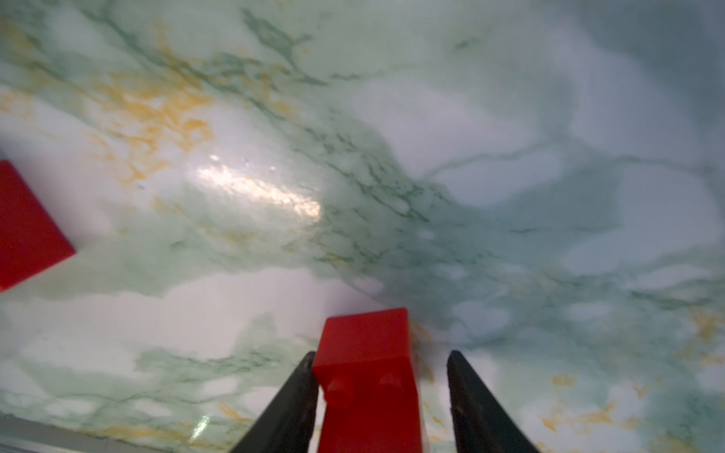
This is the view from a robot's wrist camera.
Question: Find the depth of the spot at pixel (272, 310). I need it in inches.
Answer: 3.9 inches

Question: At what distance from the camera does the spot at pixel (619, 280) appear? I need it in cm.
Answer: 8.7 centimetres

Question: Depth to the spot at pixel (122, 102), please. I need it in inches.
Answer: 2.7 inches

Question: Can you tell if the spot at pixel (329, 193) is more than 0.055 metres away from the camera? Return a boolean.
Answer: true

